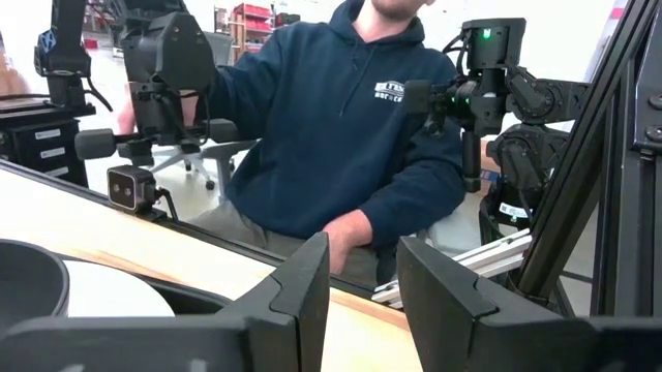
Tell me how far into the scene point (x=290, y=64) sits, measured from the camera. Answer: Close to 0.548 meters.
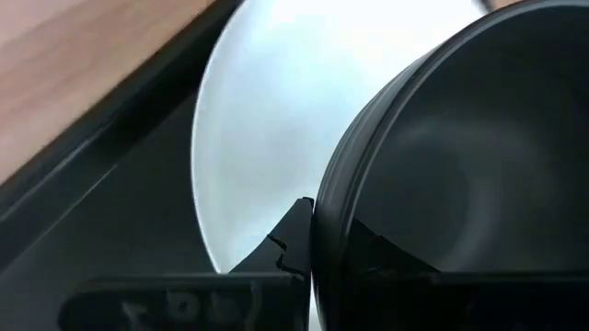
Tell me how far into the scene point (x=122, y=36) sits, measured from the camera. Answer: Close to 0.146 meters.
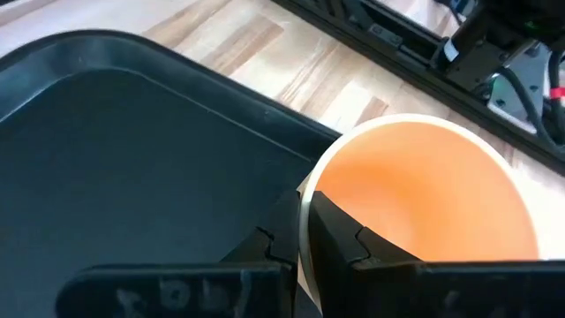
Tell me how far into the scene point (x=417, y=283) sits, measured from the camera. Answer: Close to 0.036 meters.
